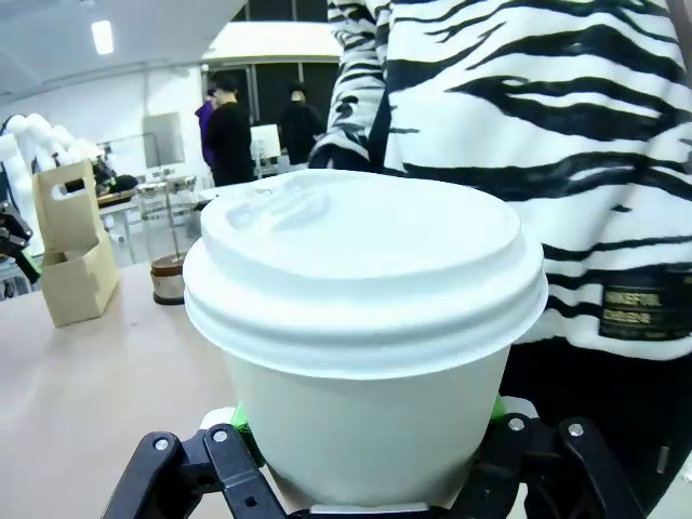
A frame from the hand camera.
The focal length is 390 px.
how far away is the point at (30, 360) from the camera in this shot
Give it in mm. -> It's roughly 369 millimetres from the lens.
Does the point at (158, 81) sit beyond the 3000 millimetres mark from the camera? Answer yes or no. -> Yes.
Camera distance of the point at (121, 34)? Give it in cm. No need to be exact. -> Around 334 centimetres.
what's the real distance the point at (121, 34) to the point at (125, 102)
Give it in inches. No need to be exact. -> approx 80 inches
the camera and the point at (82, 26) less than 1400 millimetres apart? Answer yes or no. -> No.
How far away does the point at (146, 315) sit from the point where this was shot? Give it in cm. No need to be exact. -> The camera is 49 centimetres from the point at (146, 315).
